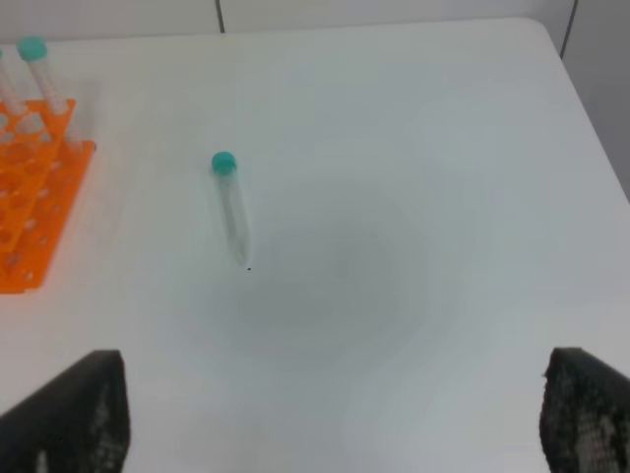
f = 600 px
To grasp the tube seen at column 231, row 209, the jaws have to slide left.
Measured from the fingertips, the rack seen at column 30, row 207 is 37.0 cm away.
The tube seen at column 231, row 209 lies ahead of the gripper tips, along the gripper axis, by 36.7 cm.
